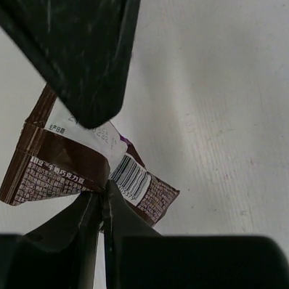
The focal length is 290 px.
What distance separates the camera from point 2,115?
9.87 inches

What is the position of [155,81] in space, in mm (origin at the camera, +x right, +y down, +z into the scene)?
(8, -52, 239)

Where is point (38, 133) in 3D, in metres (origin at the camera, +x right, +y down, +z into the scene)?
(-0.043, -0.004, 0.113)

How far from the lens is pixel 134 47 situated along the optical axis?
0.24m

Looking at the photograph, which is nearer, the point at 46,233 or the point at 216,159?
the point at 46,233

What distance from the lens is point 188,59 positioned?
237 mm

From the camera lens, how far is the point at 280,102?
0.23 metres

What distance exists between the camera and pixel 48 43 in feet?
0.22

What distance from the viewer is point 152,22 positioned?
0.24 metres

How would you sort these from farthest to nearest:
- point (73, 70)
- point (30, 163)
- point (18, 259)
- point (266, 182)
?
point (266, 182) → point (30, 163) → point (73, 70) → point (18, 259)

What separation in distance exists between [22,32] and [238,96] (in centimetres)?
19.7

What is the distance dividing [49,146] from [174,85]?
0.15 m

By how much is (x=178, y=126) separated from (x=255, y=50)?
8.3 cm

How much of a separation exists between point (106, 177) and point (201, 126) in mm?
124

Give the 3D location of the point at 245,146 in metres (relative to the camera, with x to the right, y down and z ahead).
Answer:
(0.078, 0.002, 0.230)

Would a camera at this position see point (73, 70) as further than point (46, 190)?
No

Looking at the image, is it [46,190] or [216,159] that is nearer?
[46,190]

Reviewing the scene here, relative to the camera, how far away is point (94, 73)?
7.3 centimetres

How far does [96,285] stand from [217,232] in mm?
193

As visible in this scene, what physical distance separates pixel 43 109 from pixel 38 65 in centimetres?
5.2

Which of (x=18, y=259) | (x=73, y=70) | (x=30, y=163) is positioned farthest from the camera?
(x=30, y=163)

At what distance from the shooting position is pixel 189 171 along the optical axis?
233mm

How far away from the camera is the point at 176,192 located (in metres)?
0.19
